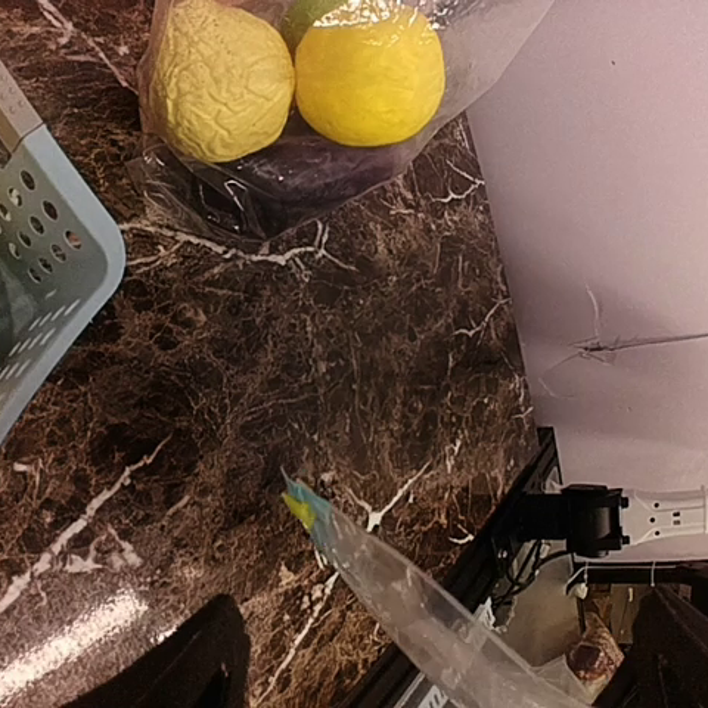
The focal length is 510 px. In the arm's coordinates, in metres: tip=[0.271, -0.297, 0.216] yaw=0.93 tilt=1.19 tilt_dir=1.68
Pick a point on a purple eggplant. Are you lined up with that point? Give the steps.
Purple eggplant: at (311, 170)
Where the gripper would land if lowered vertically: (71, 531)
Offset right in the picture ≈ 0.061 m
Offset up in the picture ≈ 0.185 m
Picture right, in the arm's axes = (cos(yaw), sin(yaw)) = (cos(0.93), sin(0.93)) = (0.598, 0.802)
Picture up, in the arm's axes = (-sin(yaw), cos(yaw)) = (-0.802, 0.598)
Move = offset right × picture right + offset up × picture up = 0.061 × (0.598, 0.802) + 0.185 × (-0.802, 0.598) = (-0.112, 0.160) m
New position = tip + move = (0.271, -0.297) + (-0.112, 0.160) = (0.159, -0.137) m
Distance to move = √((-0.112)² + 0.160²) = 0.195 m
Lined up (within 0.02 m)? 0.195 ≥ 0.02, so no
